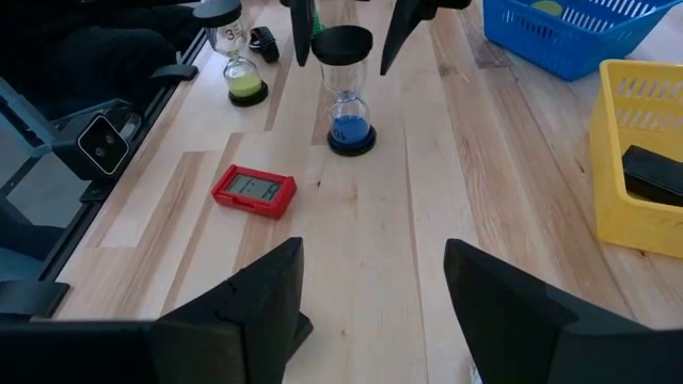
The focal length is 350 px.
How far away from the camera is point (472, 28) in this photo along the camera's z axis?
0.45 m

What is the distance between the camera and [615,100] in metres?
0.28

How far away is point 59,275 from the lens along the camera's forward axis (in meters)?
0.27

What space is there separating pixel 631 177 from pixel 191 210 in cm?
34.1

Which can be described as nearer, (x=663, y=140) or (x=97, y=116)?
(x=663, y=140)

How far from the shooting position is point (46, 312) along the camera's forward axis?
9.61 inches

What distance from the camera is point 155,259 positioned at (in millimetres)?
268

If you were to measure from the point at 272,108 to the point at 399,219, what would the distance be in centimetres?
20.2

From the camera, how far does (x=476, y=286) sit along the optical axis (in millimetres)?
85

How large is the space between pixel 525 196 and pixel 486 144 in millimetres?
64

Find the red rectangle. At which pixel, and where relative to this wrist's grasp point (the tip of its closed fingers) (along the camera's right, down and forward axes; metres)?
(253, 190), offset (-0.084, -0.022, 0.180)

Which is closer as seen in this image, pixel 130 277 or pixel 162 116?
pixel 130 277

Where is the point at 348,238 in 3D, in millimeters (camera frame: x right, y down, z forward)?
(5, 32, 261)

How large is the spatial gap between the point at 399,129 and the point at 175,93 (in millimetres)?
282

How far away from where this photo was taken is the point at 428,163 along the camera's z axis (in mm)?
301

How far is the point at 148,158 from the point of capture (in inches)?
13.74

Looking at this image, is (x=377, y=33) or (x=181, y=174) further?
(x=377, y=33)

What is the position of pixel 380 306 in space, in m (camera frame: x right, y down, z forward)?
(0.025, 0.072, 0.224)
